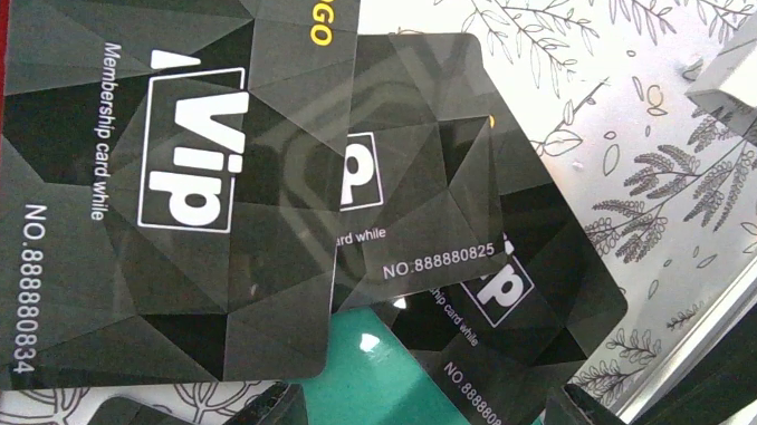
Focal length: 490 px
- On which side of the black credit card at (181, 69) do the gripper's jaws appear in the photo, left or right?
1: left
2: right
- 2
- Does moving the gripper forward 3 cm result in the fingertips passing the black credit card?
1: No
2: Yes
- 2
